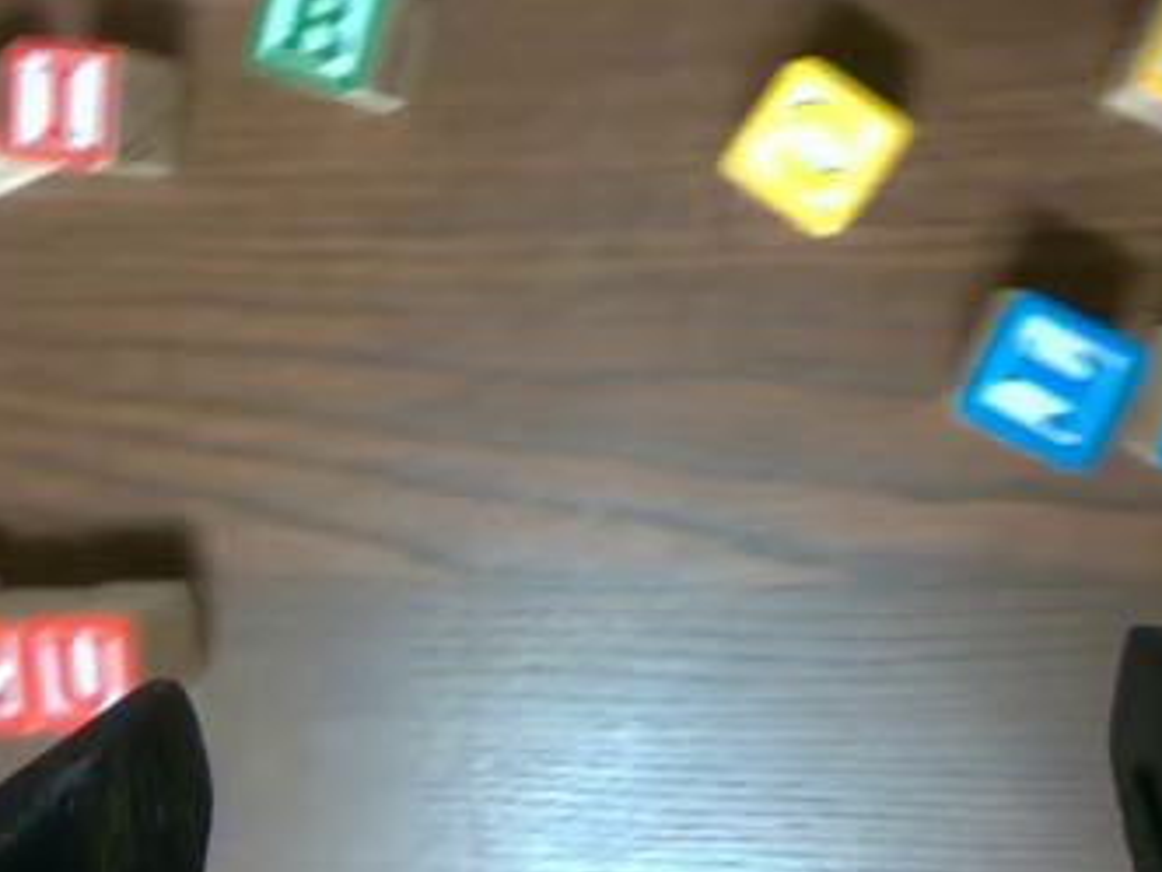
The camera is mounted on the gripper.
Input: Measuring each object's horizontal distance from the right edge of the image, which is closer, the green-framed cube at (341, 5) or the yellow-faced cube at (824, 134)?
[a] the green-framed cube [b] the yellow-faced cube
Output: b
Input: Measuring horizontal pixel position from the image's left edge, is the yellow-faced cube at (824, 134) farther from that edge than the green-framed cube at (341, 5)?
[a] no [b] yes
Output: b
